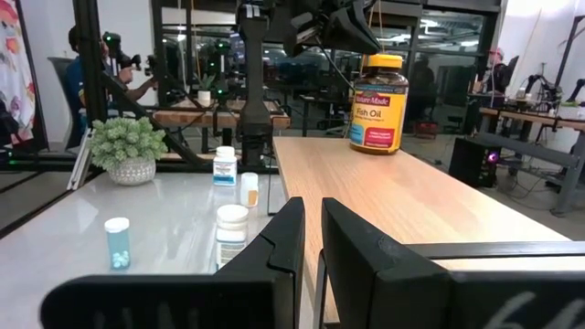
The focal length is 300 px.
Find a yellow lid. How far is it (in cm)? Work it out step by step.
Pixel: (384, 61)
Edge pixels: (369, 59), (402, 62)
Apparent size = √((402 − 369)² + (62 − 59)²) = 33 px
True size ≈ 4.7 cm
Distance = focal length × true size / apparent size = 300 × 4.7 / 33 = 42.7 cm
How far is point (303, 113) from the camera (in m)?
4.371
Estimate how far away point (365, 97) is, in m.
0.431
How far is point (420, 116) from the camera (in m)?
4.668
